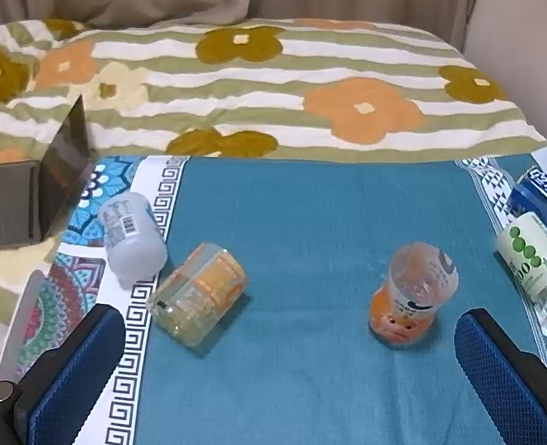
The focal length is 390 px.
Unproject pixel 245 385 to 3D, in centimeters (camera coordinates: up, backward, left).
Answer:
(-14.2, -32.1, 2.5)

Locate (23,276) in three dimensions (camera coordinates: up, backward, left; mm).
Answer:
(-105, -609, 458)

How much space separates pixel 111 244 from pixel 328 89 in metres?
0.767

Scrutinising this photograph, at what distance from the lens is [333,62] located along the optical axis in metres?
1.044

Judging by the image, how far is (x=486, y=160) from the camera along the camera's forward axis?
0.542 meters

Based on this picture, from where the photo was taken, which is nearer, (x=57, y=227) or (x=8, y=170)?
(x=57, y=227)

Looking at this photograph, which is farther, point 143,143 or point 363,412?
point 143,143

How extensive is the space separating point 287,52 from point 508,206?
0.813m

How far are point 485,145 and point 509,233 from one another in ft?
1.717

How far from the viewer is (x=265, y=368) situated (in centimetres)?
33.2

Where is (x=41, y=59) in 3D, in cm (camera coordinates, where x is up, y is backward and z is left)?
(54.5, -109.9, 81.0)

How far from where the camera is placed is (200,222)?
0.441 m

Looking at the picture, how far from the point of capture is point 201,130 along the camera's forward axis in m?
0.861

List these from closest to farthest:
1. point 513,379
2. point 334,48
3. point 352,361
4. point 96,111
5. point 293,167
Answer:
point 513,379 < point 352,361 < point 293,167 < point 96,111 < point 334,48

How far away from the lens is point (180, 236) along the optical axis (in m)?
0.427

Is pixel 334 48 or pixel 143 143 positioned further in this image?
pixel 334 48

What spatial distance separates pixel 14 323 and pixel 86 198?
0.199m

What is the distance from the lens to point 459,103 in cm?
93.2

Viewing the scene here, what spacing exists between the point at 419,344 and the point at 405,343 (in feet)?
0.050

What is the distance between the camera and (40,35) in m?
1.158

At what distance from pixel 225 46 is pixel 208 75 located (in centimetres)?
15.6

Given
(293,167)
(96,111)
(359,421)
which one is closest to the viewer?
(359,421)

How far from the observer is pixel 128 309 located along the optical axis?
367 millimetres
